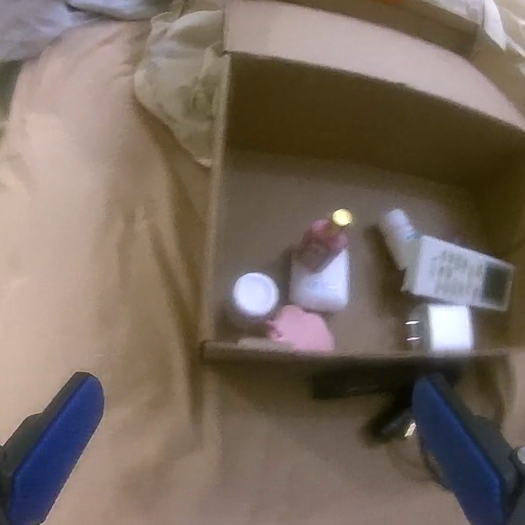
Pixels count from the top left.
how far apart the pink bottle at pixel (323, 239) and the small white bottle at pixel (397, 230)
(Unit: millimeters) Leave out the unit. 91
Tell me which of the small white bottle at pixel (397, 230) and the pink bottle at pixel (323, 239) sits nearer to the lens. pink bottle
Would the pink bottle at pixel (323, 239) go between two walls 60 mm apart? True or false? True.
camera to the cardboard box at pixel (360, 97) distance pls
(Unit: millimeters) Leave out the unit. 241
